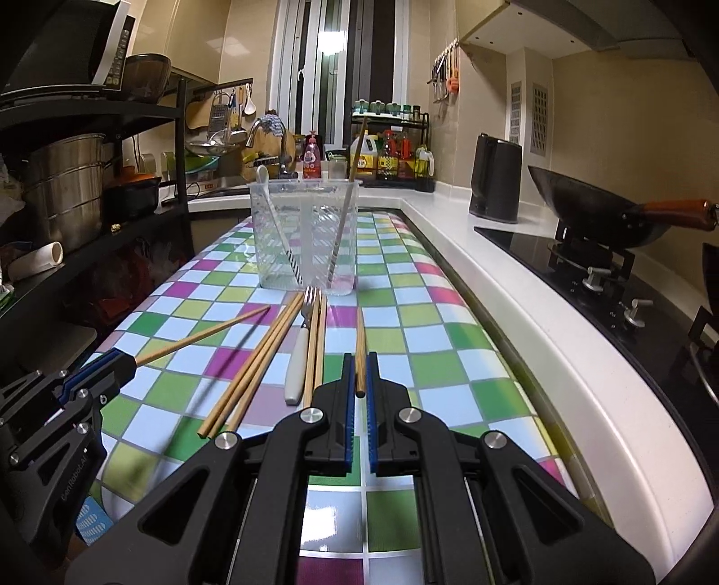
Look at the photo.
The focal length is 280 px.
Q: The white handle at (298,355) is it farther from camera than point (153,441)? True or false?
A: true
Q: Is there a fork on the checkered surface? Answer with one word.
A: Yes
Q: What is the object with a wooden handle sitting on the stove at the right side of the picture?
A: A black wok
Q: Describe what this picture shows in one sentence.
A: Black gripper jaws reach over a kitchen table with a colourful checkered cover, where chopsticks and a fork lie in front of a clear plastic container.
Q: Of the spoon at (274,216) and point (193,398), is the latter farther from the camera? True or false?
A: false
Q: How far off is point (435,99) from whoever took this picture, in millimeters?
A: 1056
